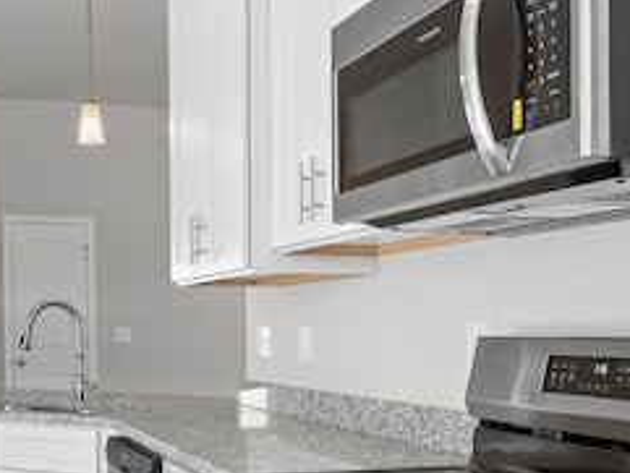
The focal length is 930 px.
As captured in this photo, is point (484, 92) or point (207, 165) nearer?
point (484, 92)

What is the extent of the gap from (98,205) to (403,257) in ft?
15.9

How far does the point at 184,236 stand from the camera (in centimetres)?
311

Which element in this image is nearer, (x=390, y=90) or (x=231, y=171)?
(x=390, y=90)

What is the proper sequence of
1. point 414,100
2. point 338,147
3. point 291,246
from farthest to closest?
point 291,246 → point 338,147 → point 414,100

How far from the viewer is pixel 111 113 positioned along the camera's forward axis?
23.2 ft

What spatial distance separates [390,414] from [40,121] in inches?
203

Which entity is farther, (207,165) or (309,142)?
(207,165)

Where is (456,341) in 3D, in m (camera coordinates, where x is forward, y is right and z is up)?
(2.25, 0.32, -0.25)

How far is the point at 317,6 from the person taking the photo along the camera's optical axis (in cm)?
237

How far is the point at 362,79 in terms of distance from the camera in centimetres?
193

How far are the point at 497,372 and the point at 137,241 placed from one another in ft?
17.9

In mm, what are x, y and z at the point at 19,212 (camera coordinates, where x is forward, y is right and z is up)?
(6713, -2187, 179)

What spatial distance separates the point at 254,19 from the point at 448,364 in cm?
111

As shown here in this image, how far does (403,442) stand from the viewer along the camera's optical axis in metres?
2.40

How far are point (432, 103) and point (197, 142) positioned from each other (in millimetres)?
1474

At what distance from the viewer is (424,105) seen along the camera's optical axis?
5.58 feet

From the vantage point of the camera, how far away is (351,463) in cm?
203

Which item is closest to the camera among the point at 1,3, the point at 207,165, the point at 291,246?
the point at 291,246

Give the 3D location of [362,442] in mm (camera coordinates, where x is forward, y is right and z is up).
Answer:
(2414, 116, -532)

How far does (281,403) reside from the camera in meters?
3.15

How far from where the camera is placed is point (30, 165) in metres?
6.83

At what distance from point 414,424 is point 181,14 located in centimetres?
165
